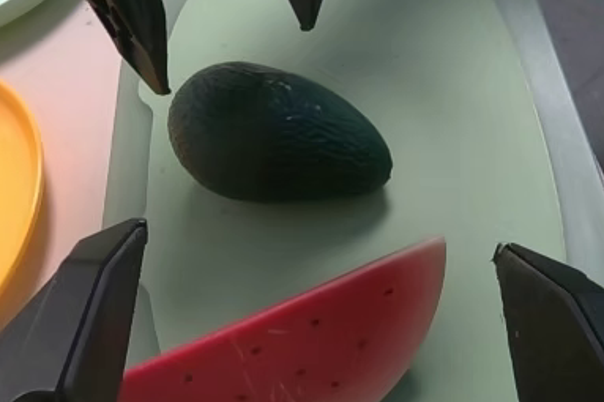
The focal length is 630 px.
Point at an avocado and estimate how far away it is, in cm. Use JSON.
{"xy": [278, 136], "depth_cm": 23.9}
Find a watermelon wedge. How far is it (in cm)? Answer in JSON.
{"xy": [278, 366], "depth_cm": 19.0}
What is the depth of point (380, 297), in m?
0.186
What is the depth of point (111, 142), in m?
0.324
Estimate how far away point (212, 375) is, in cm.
18.6
